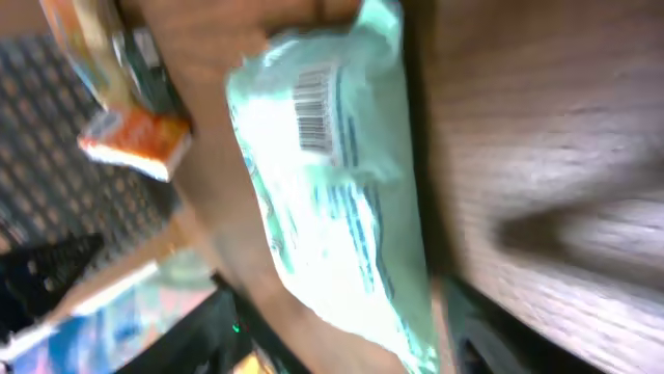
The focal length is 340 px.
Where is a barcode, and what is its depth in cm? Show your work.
Position in the image: (312, 87)
Opposite edges: (312, 70), (313, 151)
Apparent span = sqrt((313 - 312)**2 + (151 - 70)**2) = 81 px
Physical span ~ 2.3 cm
Depth = focal length * physical span / apparent span = 340 * 2.3 / 81 = 9.7 cm
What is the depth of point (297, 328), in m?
0.377
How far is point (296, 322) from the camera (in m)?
0.367
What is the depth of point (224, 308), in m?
0.088
